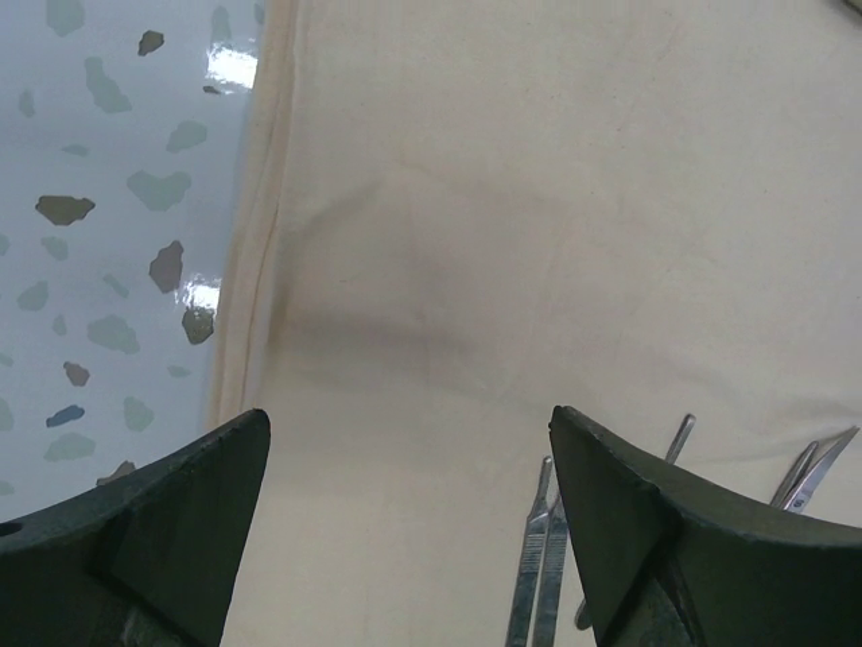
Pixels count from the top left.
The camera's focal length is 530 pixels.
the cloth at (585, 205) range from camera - 21.1 cm
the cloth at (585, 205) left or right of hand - Right
